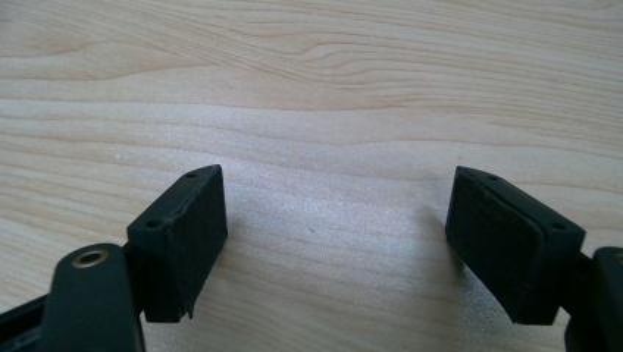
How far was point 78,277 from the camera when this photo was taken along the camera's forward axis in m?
0.052

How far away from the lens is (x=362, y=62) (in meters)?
0.142

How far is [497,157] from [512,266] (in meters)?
0.065

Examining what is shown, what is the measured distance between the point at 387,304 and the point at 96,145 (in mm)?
118

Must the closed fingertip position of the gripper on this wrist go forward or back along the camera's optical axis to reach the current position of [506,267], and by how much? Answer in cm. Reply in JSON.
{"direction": "back", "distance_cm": 4.2}

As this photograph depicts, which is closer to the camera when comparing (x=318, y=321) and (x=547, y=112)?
(x=318, y=321)

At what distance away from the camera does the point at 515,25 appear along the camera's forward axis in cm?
15.5

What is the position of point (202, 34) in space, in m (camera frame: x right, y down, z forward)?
(-0.051, -0.067, 0.150)

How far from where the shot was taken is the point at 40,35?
0.148 m

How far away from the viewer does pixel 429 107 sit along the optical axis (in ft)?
0.429

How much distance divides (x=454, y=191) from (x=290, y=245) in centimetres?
5.3

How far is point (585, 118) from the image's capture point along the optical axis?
0.425 feet

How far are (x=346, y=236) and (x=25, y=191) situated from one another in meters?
0.113

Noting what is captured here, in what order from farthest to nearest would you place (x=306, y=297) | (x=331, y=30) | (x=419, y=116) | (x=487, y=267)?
(x=331, y=30), (x=419, y=116), (x=306, y=297), (x=487, y=267)

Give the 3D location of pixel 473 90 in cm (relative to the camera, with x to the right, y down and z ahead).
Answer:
(7.0, -3.7, 13.6)

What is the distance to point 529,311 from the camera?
0.218 ft

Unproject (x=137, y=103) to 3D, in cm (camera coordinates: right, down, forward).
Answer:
(-7.1, -3.0, 13.0)

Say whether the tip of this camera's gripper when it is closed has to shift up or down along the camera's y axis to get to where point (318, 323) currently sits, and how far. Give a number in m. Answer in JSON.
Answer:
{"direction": "down", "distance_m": 0.037}

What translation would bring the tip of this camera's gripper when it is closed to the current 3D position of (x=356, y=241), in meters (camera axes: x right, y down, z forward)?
(0.006, 0.015, -0.008)

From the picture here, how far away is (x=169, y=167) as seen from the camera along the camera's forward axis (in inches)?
4.58

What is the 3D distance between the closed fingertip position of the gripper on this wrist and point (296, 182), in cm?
1.5

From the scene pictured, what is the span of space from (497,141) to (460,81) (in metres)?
0.032

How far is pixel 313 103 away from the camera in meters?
0.131

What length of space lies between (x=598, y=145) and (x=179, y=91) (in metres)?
0.169

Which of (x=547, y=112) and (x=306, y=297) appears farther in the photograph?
(x=547, y=112)

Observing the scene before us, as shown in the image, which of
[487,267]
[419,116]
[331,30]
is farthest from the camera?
[331,30]
